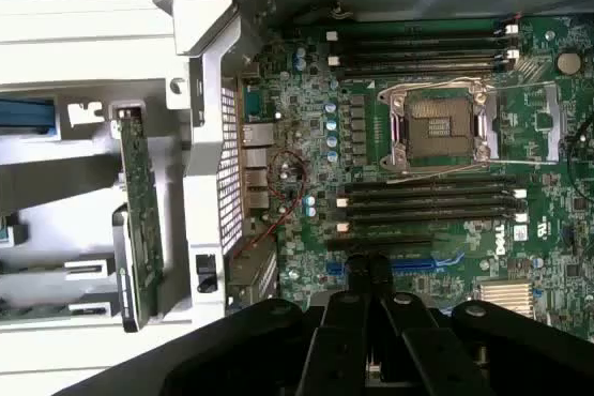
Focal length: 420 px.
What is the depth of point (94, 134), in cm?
36.8
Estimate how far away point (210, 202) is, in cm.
20.8
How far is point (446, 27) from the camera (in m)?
0.354
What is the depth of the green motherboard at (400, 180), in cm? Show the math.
Physical size ≈ 25.2 cm
Opposite edges: (272, 184), (566, 177)
Apparent size = √((566 - 272)² + (184 - 177)²) = 294 px
Distance from the camera = focal length × physical size / apparent size = 420 × 25.2 / 294 = 36.0 cm
